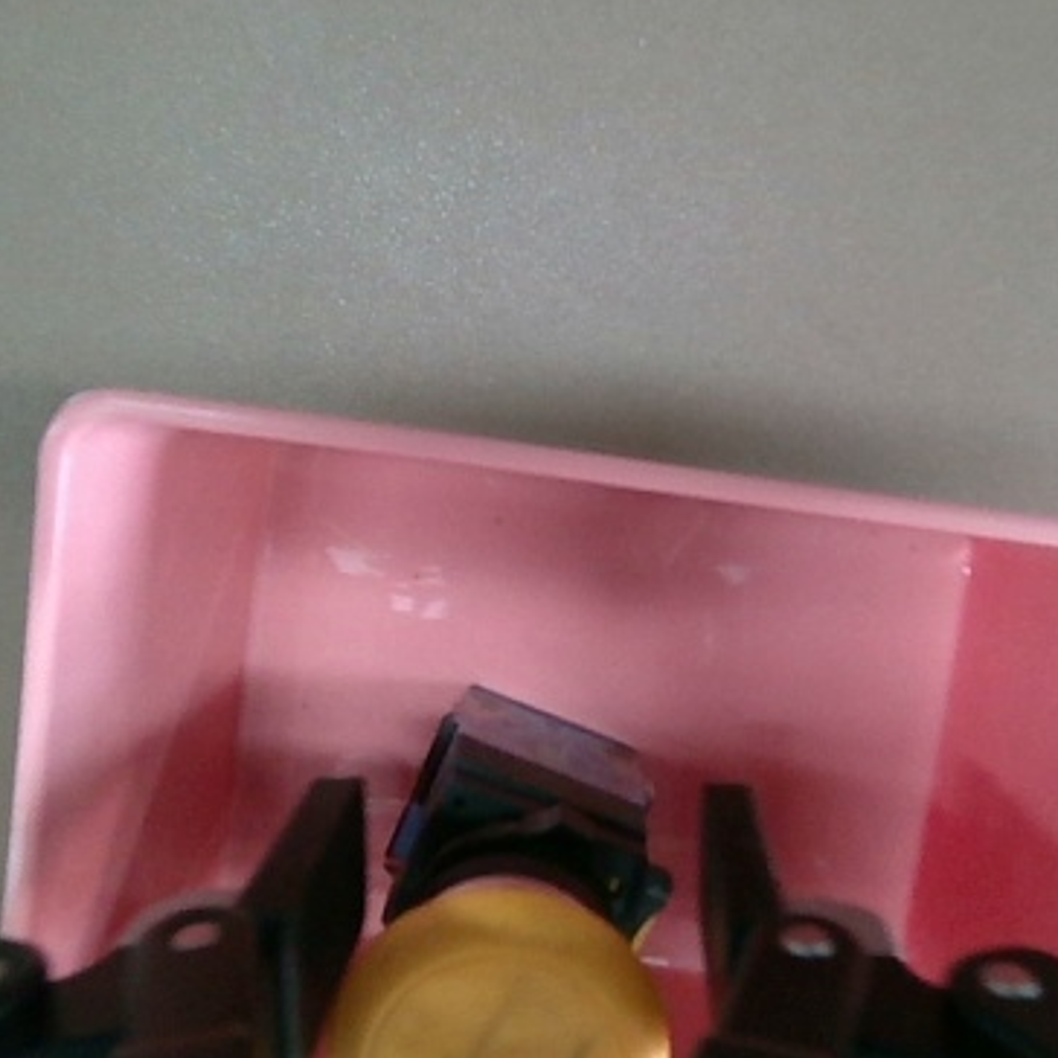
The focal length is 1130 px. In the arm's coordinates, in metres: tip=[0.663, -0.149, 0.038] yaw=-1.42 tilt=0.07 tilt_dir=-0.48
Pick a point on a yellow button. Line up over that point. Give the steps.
Yellow button: pixel (498, 1012)
Spot straight below the gripper: (537, 847)
Gap right in the image ≈ -0.004 m
Gap up in the image ≈ -0.004 m
Image right, in the arm's axes = (cos(yaw), sin(yaw)) = (cos(-1.42), sin(-1.42)) = (0.150, -0.989)
Image up, in the arm's axes = (-sin(yaw), cos(yaw)) = (0.989, 0.150)
Move = gap right × image right + gap up × image up = -0.004 × (0.150, -0.989) + (-0.004) × (0.989, 0.150) = (-0.005, 0.003) m
Goal = tip + move = (0.663, -0.149) + (-0.005, 0.003) = (0.658, -0.146) m
Length of the move = √((-0.005)² + 0.003²) = 0.006 m
Lined up before moving (within 0.02 m)? 0.006 < 0.02, so yes
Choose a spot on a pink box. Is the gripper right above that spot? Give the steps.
Pink box: pixel (969, 707)
Spot straight below the gripper: (537, 847)
Gap right in the image ≈ 0.076 m
Gap up in the image ≈ 0.009 m
Image right, in the arm's axes = (cos(yaw), sin(yaw)) = (cos(-1.42), sin(-1.42)) = (0.150, -0.989)
Image up, in the arm's axes = (-sin(yaw), cos(yaw)) = (0.989, 0.150)
Move = gap right × image right + gap up × image up = 0.076 × (0.150, -0.989) + 0.009 × (0.989, 0.150) = (0.020, -0.074) m
Goal = tip + move = (0.663, -0.149) + (0.020, -0.074) = (0.683, -0.223) m
Length of the move = √(0.020² + (-0.074)²) = 0.077 m
Lined up (within 0.02 m)? 0.077 ≥ 0.02, so no
